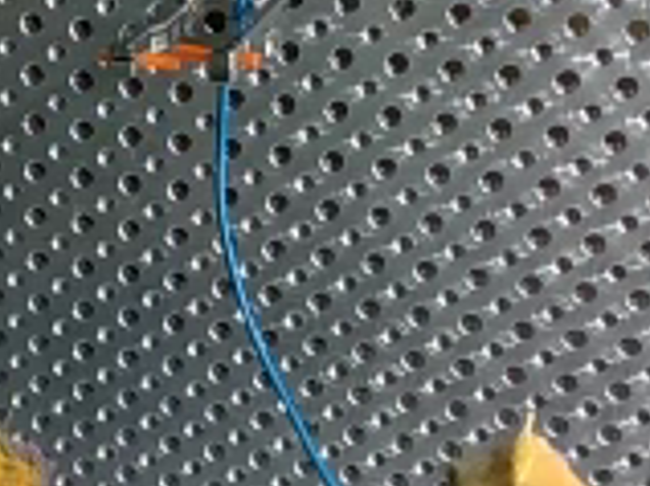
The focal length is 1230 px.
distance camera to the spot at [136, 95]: 47 centimetres
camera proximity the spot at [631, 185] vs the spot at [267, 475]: The spot at [631, 185]
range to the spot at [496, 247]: 47 centimetres
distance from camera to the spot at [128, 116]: 48 centimetres
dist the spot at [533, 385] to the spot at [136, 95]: 19 centimetres
